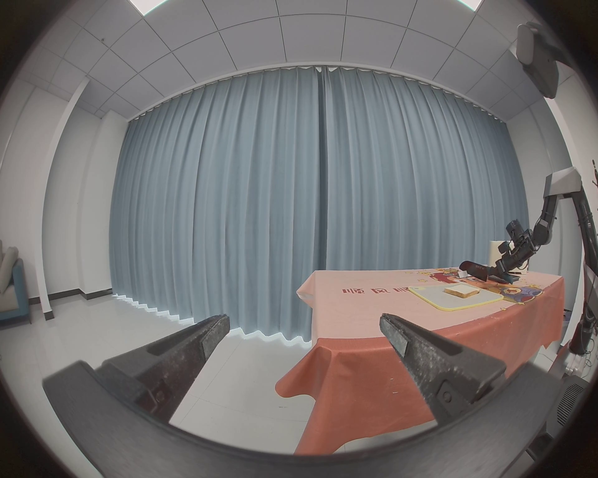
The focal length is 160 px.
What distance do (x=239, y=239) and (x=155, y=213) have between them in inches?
43.71

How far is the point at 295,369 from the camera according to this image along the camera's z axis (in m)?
0.209

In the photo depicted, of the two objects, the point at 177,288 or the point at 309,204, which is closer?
the point at 309,204

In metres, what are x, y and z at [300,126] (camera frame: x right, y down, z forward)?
(0.013, -1.014, 1.294)

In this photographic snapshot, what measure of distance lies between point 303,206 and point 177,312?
1725 mm

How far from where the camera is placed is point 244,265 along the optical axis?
1.328 metres

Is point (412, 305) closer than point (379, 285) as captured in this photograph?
Yes

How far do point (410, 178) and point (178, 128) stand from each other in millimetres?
2534

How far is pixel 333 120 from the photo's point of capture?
4.092 feet

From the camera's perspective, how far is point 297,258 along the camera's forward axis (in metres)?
1.285

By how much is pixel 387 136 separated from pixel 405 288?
4.736ft

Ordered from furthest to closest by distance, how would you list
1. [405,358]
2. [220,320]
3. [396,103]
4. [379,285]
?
1. [396,103]
2. [379,285]
3. [220,320]
4. [405,358]

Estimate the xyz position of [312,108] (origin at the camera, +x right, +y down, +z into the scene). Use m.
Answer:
(0.128, -1.221, 1.280)

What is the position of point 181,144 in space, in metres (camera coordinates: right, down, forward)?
(-1.305, -1.042, 1.406)

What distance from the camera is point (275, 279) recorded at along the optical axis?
132.9cm

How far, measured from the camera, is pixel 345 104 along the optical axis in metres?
1.237

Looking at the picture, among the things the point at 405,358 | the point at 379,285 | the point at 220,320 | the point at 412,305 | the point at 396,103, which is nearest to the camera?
the point at 405,358

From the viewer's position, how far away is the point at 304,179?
1.279 metres

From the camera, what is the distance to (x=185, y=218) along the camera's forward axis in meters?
1.386

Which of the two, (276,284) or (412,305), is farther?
(276,284)

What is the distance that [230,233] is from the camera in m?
1.363

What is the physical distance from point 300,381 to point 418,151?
1837 millimetres

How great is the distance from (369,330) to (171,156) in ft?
7.254
